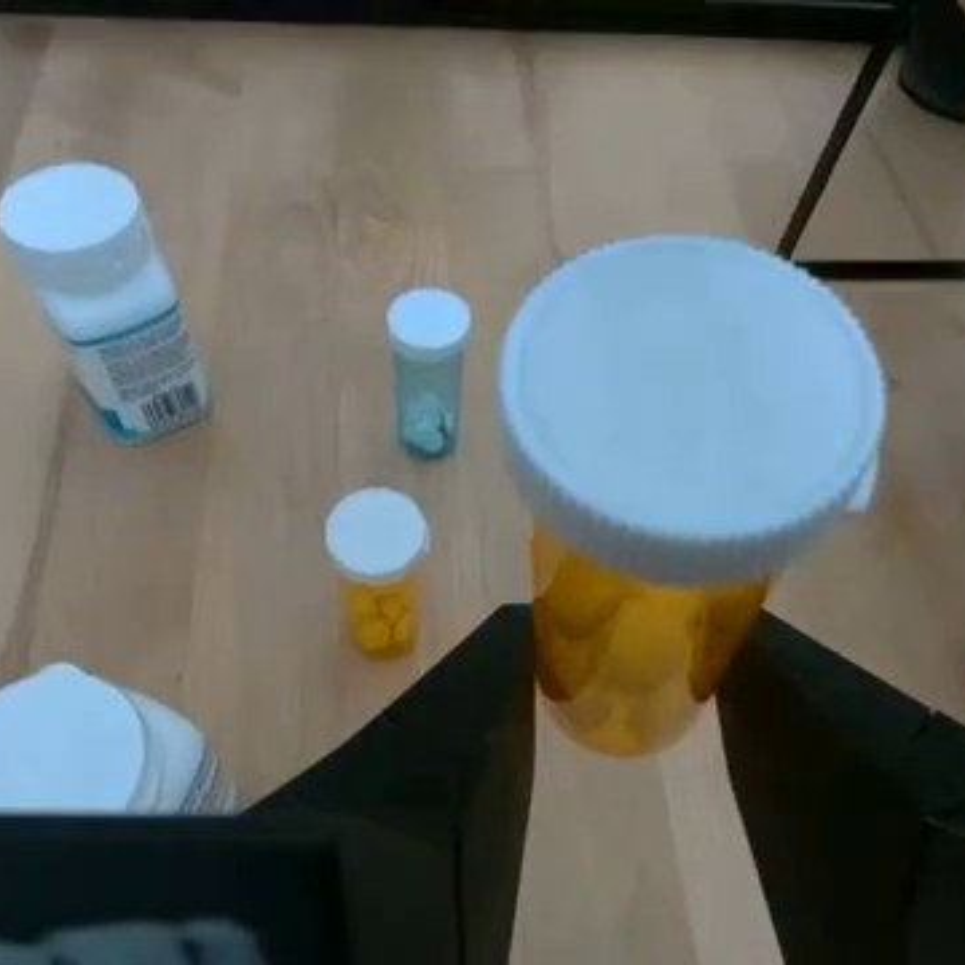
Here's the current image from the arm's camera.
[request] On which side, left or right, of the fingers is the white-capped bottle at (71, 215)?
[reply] Left.
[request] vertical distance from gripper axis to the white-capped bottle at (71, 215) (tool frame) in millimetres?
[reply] 42 mm up.
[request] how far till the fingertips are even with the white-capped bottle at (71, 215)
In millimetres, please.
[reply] 164 mm.
